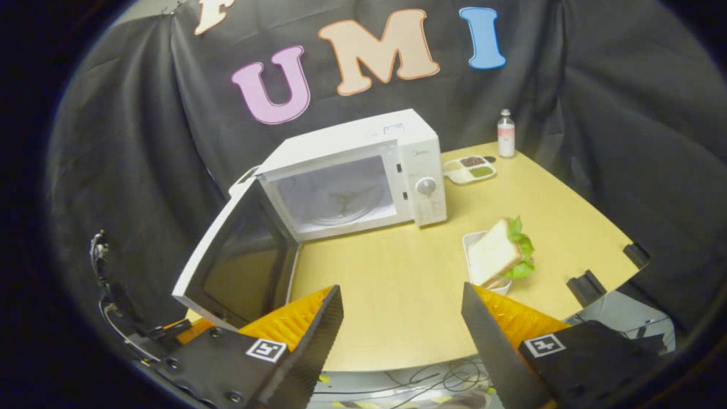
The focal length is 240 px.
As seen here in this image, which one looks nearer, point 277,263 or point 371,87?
point 277,263

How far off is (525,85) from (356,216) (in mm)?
866

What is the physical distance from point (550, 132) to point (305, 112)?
108.1cm

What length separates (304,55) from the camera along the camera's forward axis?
638 millimetres

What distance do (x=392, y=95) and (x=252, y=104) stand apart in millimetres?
533

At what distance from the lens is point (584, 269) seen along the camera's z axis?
0.295m

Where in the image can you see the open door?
[240,266]

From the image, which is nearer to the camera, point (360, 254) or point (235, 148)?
point (360, 254)

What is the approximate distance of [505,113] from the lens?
63.4cm

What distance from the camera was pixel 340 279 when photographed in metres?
0.516

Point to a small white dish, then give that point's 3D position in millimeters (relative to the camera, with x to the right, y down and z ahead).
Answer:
(472, 245), at (222, 100, 449)

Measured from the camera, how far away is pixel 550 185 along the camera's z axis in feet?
1.757

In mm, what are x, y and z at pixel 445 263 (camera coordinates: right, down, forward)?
(169, 144, 464)

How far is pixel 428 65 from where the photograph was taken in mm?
655

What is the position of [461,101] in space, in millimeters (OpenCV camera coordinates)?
(353, -435, 743)

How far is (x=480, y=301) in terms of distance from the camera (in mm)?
107

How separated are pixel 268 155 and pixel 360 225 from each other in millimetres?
556

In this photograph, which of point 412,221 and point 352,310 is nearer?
point 352,310

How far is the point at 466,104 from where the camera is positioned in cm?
74.8

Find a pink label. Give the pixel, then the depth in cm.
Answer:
(506,132), 66.0 cm
